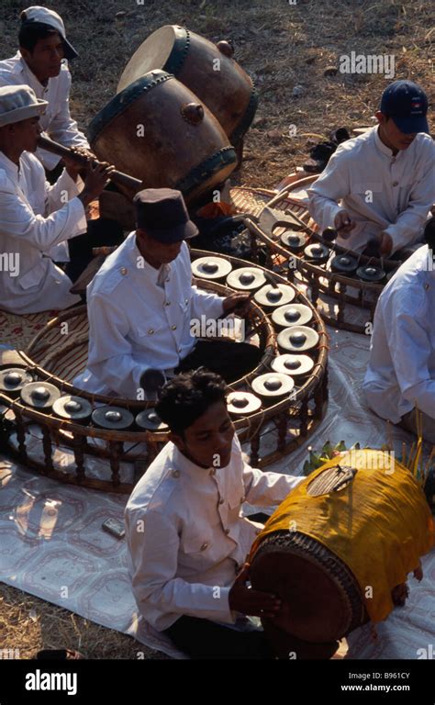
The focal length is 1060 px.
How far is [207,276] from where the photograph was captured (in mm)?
5648

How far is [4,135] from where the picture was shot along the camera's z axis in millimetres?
5492

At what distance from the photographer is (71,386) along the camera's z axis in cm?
488

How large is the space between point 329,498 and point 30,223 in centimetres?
272

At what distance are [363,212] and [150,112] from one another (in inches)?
54.4

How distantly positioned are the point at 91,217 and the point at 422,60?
3.91 meters

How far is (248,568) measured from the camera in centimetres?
362

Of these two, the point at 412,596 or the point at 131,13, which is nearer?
the point at 412,596

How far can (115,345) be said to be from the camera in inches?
191

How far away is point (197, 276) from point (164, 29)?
2.20 m

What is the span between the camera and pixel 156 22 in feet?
32.7

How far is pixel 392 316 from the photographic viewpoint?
15.7ft

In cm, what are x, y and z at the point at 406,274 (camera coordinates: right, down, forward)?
(85, -35, 480)

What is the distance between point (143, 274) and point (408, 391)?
131 centimetres

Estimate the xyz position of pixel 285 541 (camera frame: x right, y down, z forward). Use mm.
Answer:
(223, 616, 3477)

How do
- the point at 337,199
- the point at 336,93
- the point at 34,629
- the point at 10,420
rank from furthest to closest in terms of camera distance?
the point at 336,93
the point at 337,199
the point at 10,420
the point at 34,629

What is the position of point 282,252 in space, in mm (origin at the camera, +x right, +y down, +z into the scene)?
(366, -563, 6020)

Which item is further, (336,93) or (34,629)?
(336,93)

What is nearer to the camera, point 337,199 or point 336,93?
point 337,199

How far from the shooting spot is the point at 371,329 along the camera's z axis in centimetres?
580

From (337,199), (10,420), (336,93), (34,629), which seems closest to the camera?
(34,629)

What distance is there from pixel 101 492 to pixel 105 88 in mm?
5105

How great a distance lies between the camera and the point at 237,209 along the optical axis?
7.09 m
